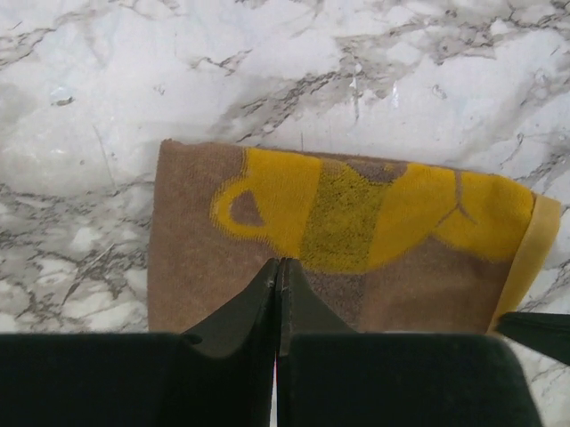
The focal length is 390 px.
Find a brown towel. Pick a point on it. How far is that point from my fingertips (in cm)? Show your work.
Where the fingertips would meet: pixel (280, 266), depth ≈ 14.9 cm
Brown towel: pixel (417, 239), depth ≈ 25.3 cm
Ahead = object depth − fingertip depth = 25.3 − 14.9 = 10.4 cm
Right of the fingertips ≈ 8.5 cm
Down from the fingertips ≈ -0.4 cm
Distance = √(ahead² + right² + down²) = √(10.4² + 8.5² + (-0.4)²) = 13.4 cm
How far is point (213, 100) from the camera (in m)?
0.213
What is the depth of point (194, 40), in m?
0.203
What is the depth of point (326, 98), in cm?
23.2
